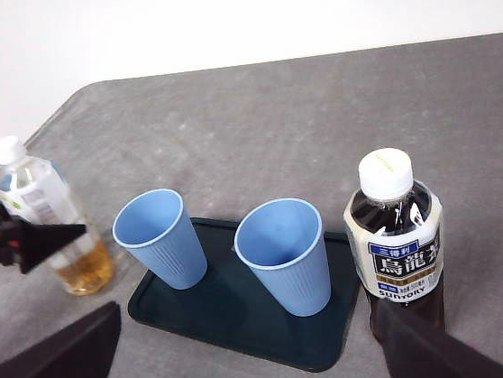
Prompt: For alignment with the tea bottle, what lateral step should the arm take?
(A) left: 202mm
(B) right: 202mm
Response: A

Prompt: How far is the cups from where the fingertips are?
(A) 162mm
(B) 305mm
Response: B

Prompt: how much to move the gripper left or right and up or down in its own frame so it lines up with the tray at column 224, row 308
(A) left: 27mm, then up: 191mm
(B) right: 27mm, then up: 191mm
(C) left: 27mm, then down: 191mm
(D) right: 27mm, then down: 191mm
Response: C

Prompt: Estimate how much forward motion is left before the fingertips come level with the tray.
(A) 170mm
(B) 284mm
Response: B

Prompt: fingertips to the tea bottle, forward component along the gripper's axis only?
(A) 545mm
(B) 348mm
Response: B

